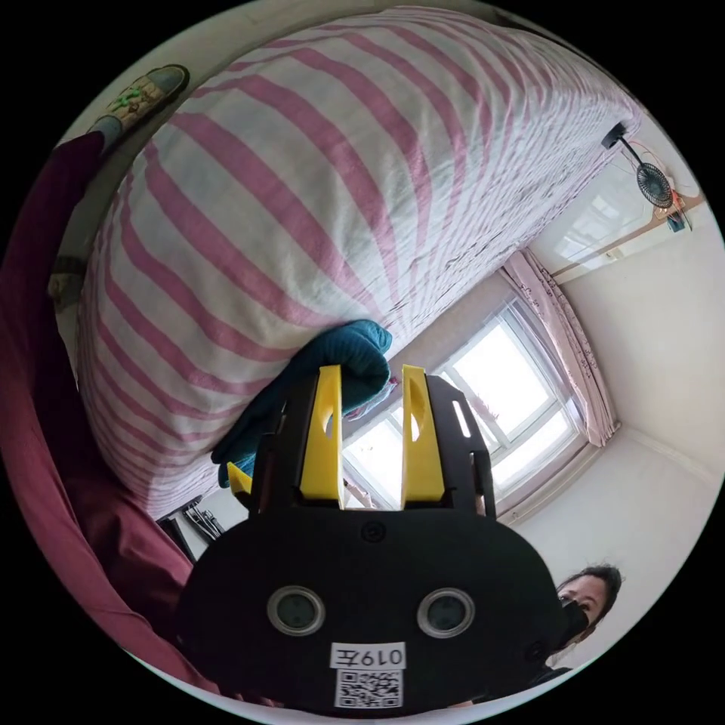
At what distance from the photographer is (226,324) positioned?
8.5cm

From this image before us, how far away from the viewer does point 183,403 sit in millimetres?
97

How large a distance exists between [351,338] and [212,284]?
92 millimetres

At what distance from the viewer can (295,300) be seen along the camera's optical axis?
9.7cm

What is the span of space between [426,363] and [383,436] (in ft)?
3.212

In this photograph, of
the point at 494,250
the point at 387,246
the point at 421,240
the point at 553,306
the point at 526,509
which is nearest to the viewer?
the point at 387,246

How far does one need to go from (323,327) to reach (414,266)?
0.123 meters

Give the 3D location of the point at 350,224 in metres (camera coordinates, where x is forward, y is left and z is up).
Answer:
(0.081, 0.007, 0.062)

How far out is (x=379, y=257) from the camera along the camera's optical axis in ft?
0.386

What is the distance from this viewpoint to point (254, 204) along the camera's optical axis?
6.1 cm

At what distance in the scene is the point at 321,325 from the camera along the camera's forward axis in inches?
5.52

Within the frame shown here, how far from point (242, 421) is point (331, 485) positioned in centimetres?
12.3

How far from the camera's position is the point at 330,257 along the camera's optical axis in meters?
0.088

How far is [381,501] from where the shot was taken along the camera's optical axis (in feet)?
7.260

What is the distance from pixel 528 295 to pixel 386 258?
219.8cm

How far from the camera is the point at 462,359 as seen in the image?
194.8cm

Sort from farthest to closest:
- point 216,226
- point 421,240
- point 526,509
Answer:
point 526,509 → point 421,240 → point 216,226

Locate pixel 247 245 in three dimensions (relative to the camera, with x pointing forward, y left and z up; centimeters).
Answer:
(6.9, 4.7, 4.8)

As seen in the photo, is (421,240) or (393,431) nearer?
(421,240)

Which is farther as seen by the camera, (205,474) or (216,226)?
(205,474)

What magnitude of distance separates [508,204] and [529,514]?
2906 mm

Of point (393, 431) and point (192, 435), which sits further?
point (393, 431)

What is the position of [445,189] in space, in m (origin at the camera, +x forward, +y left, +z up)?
(0.092, -0.046, 0.102)
